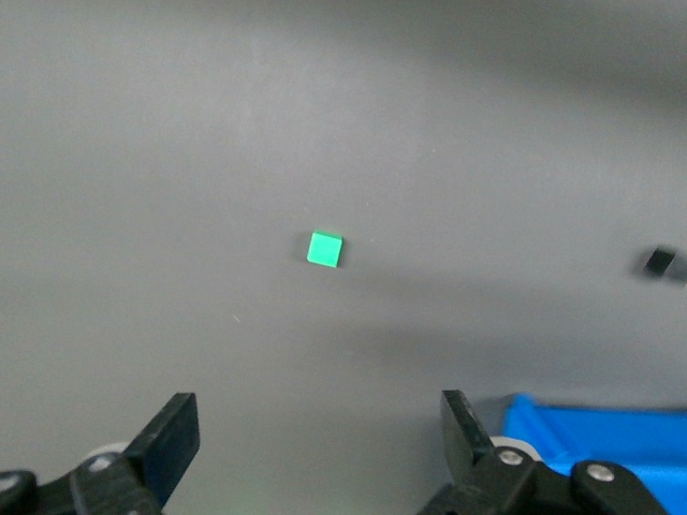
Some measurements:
### Would a ruler show the green cube as wider than 2 cm? Return a boolean.
true

